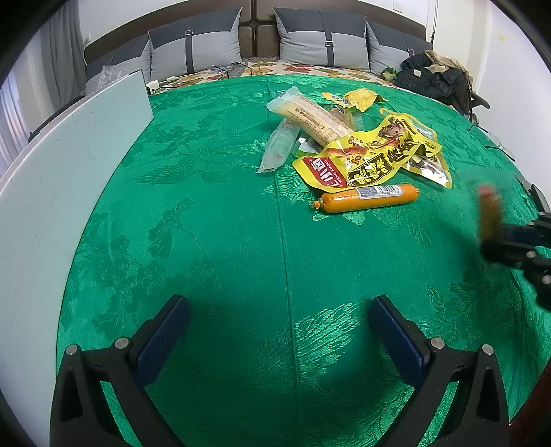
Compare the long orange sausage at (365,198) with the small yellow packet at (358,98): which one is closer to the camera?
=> the long orange sausage
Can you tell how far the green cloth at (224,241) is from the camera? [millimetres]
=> approx. 142 millimetres
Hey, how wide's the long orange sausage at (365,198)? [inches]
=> approx. 0.7 inches
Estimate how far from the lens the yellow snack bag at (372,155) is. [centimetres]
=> approx. 16.8 centimetres
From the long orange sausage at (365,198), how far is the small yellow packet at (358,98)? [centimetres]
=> approx. 24.9 centimetres
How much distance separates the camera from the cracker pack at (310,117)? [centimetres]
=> approx. 18.8 centimetres
